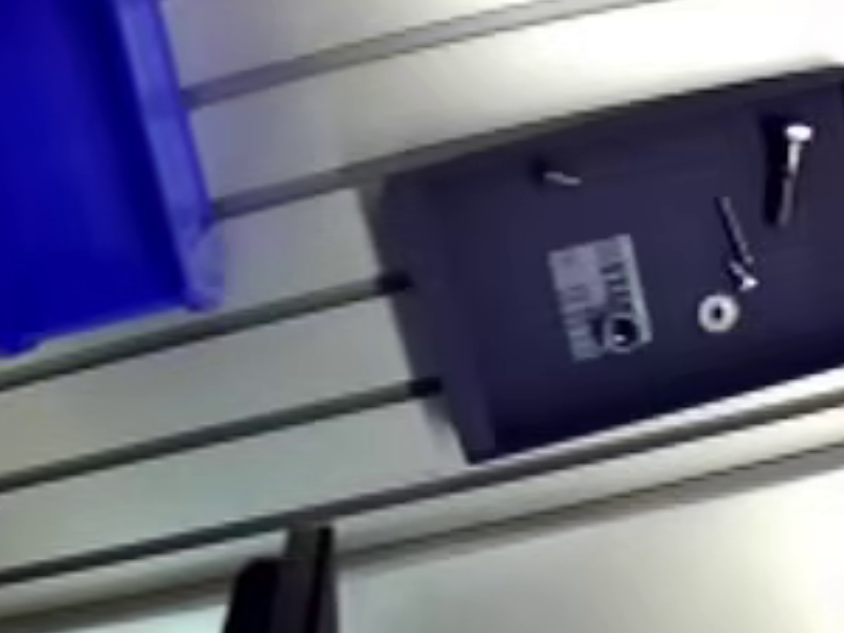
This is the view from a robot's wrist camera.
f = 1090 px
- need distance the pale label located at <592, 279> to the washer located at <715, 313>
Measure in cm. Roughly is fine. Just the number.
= 6
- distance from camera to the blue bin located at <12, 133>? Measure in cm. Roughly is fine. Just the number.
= 43
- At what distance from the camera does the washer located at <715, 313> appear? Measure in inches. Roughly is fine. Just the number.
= 18
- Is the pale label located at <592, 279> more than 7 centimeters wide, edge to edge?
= Nope
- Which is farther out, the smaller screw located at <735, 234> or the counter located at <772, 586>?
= counter
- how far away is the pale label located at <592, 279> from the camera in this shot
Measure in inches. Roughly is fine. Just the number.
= 18
